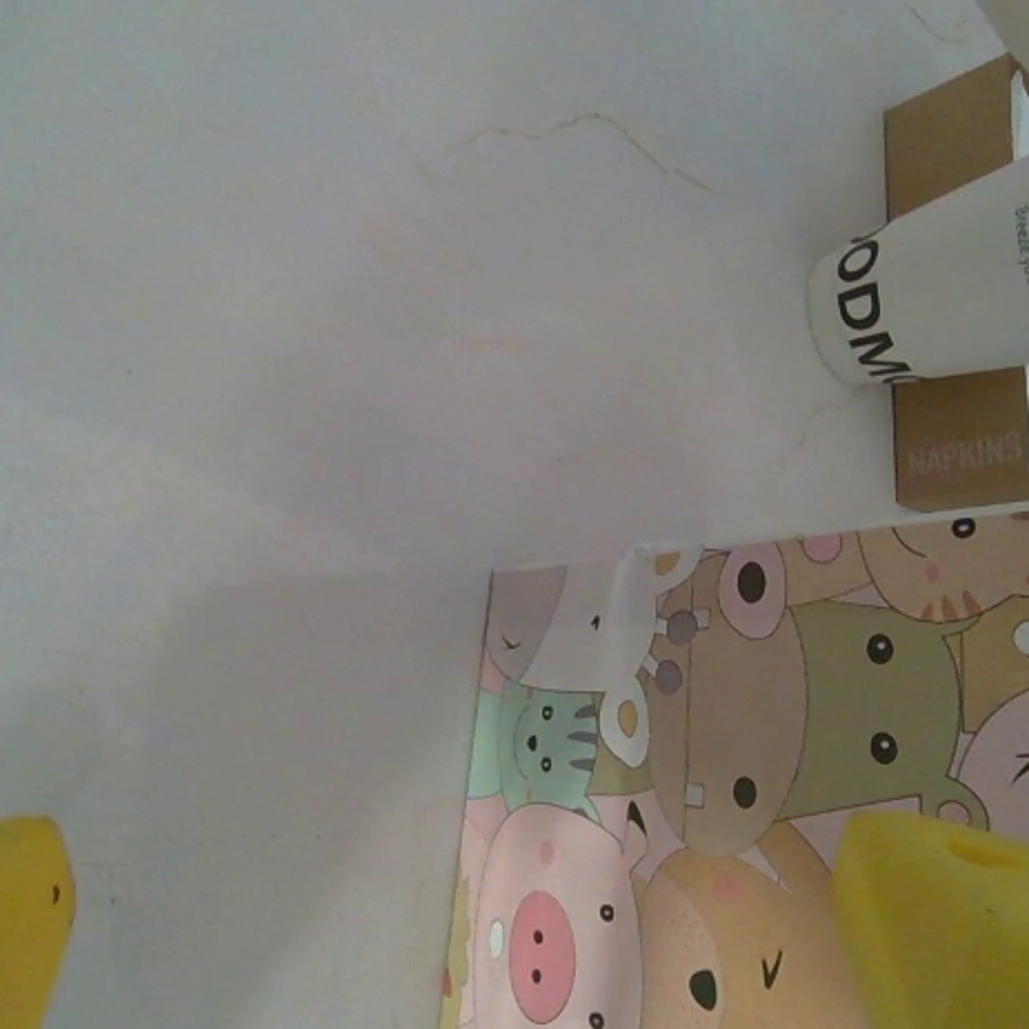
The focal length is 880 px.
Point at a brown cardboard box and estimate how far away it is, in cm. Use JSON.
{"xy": [961, 427], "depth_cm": 38.8}
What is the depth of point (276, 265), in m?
0.23
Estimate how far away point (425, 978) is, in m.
0.23
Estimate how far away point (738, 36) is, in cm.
36.6
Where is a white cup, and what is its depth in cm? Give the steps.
Location: (985, 278)
Edge pixels: (971, 182), (996, 367)
Size in pixels = √((996 − 971)² + (367 − 182)²) = 187 px
Physical size ≈ 7.1 cm
Distance from the camera = focal length × physical size ÷ size in pixels = 880 × 7.1 ÷ 187 = 33.4 cm
